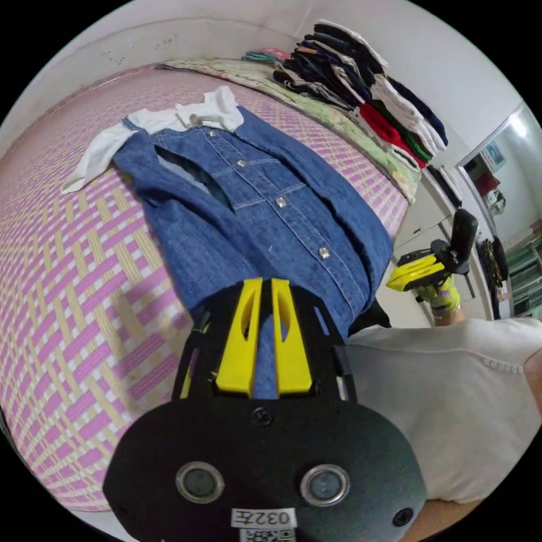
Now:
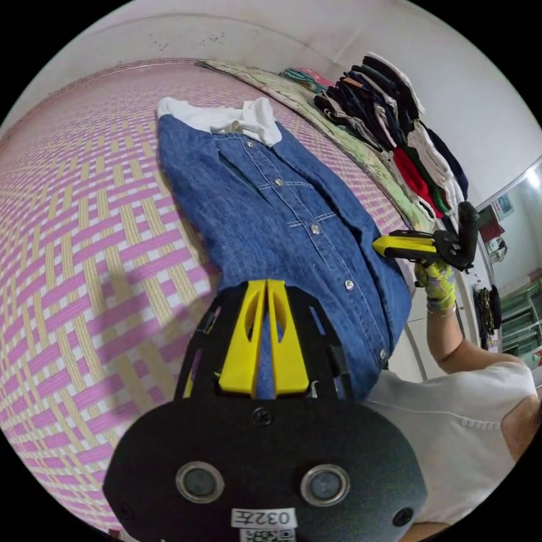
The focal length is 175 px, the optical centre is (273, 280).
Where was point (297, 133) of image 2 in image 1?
[259, 110]
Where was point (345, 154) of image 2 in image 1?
[308, 117]
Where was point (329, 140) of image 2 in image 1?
[290, 108]
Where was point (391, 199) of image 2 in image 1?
[363, 151]
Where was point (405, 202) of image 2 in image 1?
[379, 152]
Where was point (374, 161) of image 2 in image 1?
[340, 119]
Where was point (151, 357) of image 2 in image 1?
[128, 303]
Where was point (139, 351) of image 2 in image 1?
[119, 301]
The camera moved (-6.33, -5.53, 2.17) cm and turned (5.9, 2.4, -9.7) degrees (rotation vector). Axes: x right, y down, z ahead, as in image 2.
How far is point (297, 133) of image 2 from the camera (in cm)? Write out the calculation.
Match in image 1: (259, 110)
Lens distortion: too large to triangulate
Depth ≈ 46.3 cm
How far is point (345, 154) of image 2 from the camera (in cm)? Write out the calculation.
Match in image 1: (308, 117)
Lens distortion: too large to triangulate
Depth ≈ 56.4 cm
